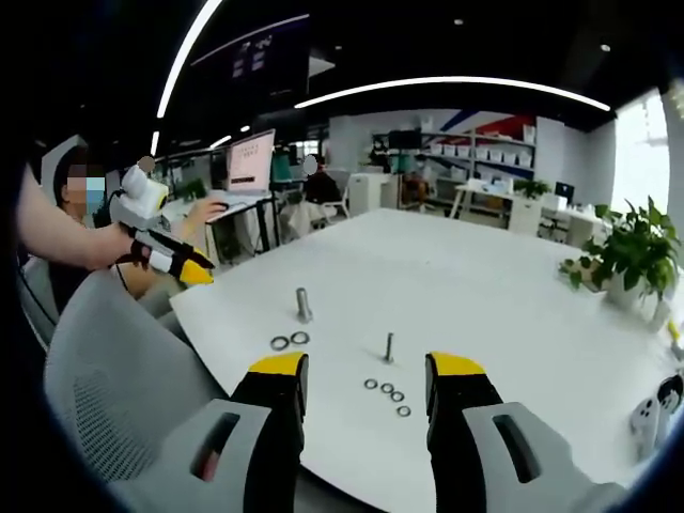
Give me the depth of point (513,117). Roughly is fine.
Approx. 360 cm.
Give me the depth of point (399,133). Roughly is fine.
Approx. 394 cm.
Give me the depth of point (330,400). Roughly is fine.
Approx. 26 cm.
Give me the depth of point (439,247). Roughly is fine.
Approx. 77 cm.
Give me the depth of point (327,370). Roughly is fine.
Approx. 31 cm.
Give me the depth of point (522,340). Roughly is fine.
Approx. 33 cm.
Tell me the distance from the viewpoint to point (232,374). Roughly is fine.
Approx. 29 cm.
